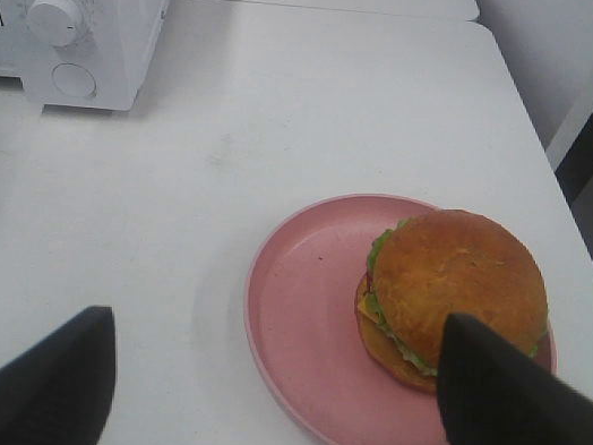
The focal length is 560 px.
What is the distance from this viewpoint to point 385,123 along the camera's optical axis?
0.553 meters

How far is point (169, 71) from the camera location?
0.577 m

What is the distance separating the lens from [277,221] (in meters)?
0.458

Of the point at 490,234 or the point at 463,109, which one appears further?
the point at 463,109

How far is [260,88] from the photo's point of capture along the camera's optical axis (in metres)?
0.572

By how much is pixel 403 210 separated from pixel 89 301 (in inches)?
9.58

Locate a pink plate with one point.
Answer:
[295,324]

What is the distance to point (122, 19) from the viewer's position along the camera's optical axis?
449mm

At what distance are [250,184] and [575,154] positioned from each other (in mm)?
378

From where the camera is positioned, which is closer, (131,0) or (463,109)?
(131,0)

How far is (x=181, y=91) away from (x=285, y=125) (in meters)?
0.112

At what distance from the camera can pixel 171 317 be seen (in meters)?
0.391

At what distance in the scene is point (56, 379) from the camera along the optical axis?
0.085m

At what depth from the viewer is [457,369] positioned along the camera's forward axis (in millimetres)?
116

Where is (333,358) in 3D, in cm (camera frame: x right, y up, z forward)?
(2.4, -8.9, 37.5)

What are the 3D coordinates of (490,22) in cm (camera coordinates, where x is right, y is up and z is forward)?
(26.5, 27.4, 77.5)

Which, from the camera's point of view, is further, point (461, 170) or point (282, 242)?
point (461, 170)

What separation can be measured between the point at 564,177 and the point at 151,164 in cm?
46.6

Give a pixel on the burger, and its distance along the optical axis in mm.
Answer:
(454, 291), 311 mm
